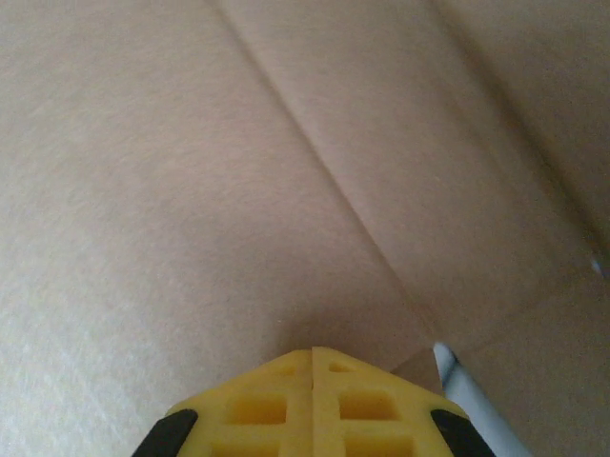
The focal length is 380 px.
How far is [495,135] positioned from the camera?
0.10 m

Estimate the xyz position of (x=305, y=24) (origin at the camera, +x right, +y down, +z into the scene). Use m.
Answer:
(0.000, -0.056, 0.101)

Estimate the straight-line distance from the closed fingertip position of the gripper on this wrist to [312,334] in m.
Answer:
0.009

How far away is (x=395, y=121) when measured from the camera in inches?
3.79

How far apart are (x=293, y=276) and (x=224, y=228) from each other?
0.82 inches

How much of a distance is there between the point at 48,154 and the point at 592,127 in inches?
5.63

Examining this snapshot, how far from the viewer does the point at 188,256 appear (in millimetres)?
93

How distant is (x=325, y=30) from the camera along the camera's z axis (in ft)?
0.33

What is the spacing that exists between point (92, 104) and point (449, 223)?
0.10 m

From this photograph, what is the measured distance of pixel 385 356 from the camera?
3.70 inches

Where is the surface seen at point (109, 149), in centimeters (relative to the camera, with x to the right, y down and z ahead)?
(-5.1, -2.2, 9.7)

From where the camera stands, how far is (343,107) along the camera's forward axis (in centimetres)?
9.6

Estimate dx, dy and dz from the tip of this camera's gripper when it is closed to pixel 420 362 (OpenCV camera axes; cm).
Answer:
(2.7, -0.2, 0.1)

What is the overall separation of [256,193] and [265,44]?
41mm

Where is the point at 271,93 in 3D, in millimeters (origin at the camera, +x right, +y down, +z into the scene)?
(-9, -36, 97)

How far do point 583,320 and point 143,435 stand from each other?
0.380 ft

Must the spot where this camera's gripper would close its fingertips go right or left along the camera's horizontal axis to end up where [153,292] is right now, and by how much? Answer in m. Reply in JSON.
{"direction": "left", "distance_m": 0.040}

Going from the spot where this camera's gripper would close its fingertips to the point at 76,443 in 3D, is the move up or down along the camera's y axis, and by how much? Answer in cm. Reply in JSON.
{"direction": "down", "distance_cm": 1.8}

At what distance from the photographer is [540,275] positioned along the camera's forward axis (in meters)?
0.10

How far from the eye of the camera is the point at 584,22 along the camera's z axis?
10.4cm

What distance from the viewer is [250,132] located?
0.311 ft
